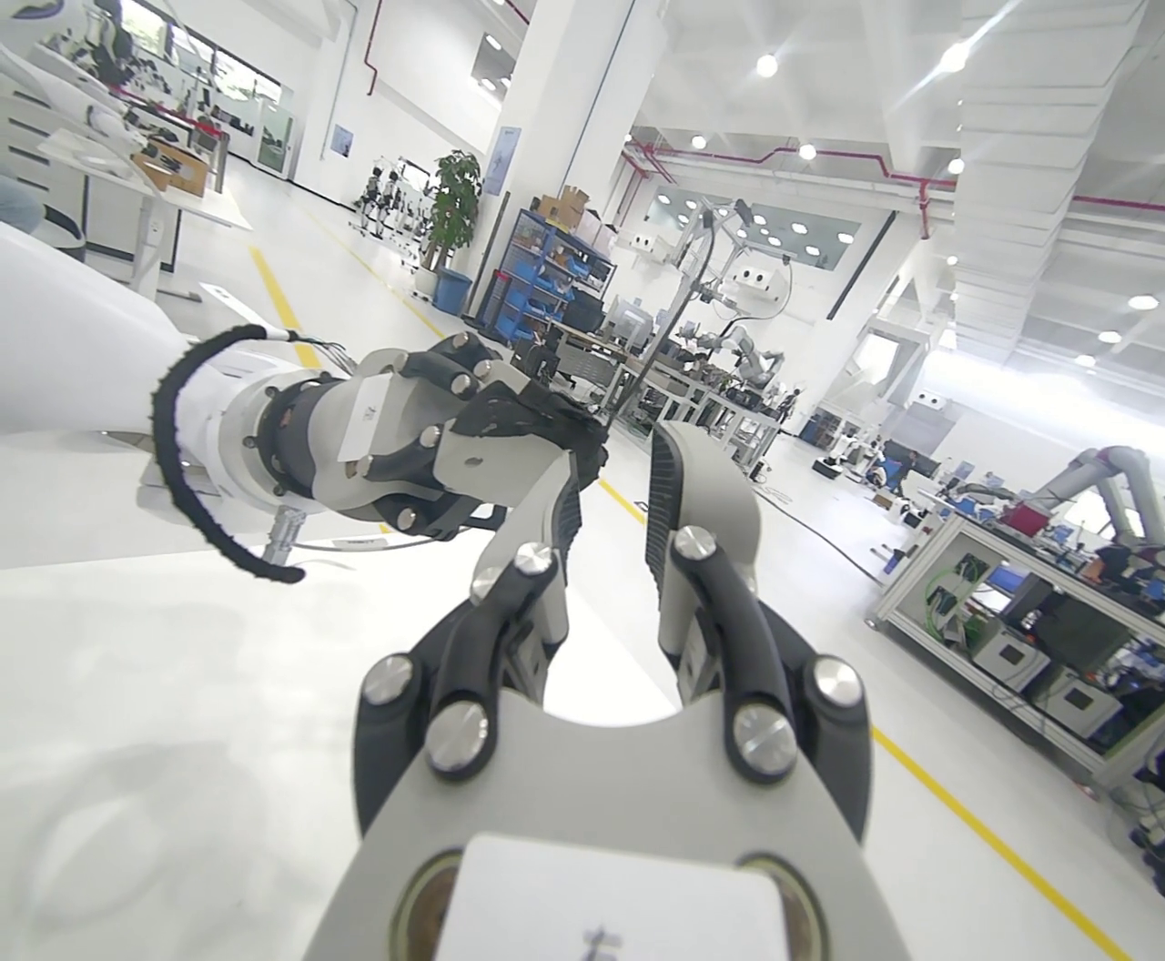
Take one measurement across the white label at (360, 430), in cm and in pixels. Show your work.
Physical size ≈ 3.9 cm
Opposite edges: (351, 460), (377, 375)
Apparent size = √((377 − 351)² + (460 − 375)²) = 89 px
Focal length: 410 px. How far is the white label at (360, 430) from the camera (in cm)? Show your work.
Depth = focal length × physical size ÷ apparent size = 410 × 3.9 ÷ 89 = 18.0 cm
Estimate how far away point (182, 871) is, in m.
0.232
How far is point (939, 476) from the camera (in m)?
5.535
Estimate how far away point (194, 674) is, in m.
0.320
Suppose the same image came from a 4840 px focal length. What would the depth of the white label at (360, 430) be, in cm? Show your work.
Depth = focal length × physical size ÷ apparent size = 4840 × 3.9 ÷ 89 = 212.1 cm
